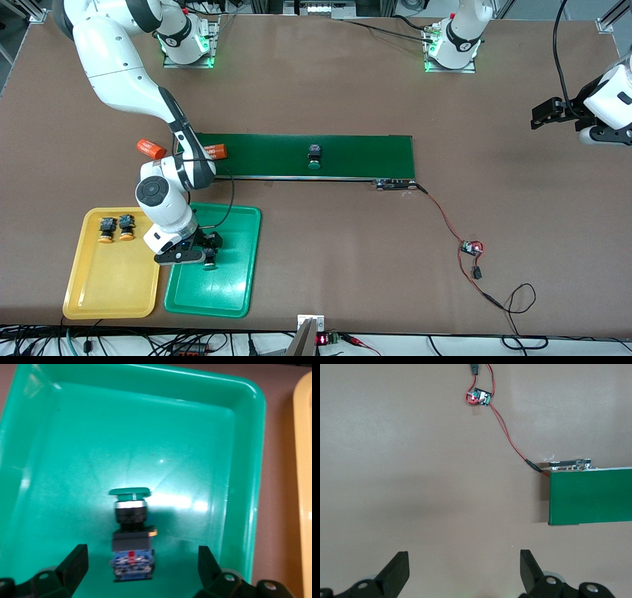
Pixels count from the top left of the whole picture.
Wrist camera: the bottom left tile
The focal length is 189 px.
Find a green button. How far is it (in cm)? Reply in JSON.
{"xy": [130, 535], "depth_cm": 15.8}
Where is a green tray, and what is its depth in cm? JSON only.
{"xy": [219, 461], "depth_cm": 20.1}
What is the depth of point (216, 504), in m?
0.19
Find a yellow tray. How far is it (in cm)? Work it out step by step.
Pixel: (302, 461)
Edges: (302, 377), (302, 585)
Size in the image = 585 − 377 = 208 px
Physical size ≈ 19.8 cm
Distance = focal length × physical size / size in the image = 189 × 19.8 / 208 = 18.0 cm
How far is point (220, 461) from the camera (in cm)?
20.1
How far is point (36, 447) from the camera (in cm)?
19.9
